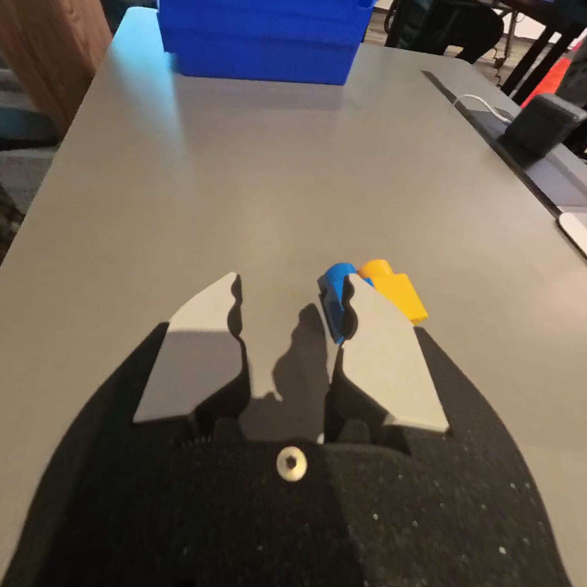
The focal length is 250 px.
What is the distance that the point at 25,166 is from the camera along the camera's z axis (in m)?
1.22

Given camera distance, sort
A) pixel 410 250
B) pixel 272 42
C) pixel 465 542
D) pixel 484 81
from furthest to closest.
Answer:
pixel 484 81, pixel 272 42, pixel 410 250, pixel 465 542

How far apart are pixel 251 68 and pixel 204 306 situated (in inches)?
17.36

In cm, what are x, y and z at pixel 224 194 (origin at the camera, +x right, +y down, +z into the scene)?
(-7.1, -10.1, 25.3)

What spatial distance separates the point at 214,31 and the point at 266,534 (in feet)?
1.60

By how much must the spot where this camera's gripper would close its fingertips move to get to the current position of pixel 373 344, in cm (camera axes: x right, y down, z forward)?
(2.7, 2.7, -6.1)

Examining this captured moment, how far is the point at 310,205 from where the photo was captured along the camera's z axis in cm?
26.4

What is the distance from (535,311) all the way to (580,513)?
0.16 metres

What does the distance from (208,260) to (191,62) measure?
335 millimetres

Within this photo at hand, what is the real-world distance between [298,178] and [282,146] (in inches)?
2.48

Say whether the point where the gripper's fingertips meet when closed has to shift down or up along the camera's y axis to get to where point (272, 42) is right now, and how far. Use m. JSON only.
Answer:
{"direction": "up", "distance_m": 0.348}

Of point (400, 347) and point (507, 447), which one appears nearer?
point (507, 447)

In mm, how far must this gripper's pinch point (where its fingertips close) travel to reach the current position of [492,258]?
250

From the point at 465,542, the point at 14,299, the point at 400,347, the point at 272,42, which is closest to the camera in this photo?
the point at 465,542

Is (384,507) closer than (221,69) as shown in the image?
Yes

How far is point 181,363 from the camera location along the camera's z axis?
0.245ft

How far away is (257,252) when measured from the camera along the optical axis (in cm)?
22.2

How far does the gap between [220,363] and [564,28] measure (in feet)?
8.64

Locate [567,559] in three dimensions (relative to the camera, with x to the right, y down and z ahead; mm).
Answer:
(161, 156, 144)

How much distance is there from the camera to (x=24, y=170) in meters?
1.20

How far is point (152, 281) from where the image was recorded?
193 mm

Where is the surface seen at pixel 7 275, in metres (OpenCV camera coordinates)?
(-0.206, -0.013, 0.177)

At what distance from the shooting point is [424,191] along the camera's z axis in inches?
12.17

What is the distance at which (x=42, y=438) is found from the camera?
13.6 cm

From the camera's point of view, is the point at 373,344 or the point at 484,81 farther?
the point at 484,81

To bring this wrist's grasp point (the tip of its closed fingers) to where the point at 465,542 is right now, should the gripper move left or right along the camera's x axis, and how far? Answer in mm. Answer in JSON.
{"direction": "right", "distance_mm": 28}

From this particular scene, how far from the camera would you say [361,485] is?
46 mm
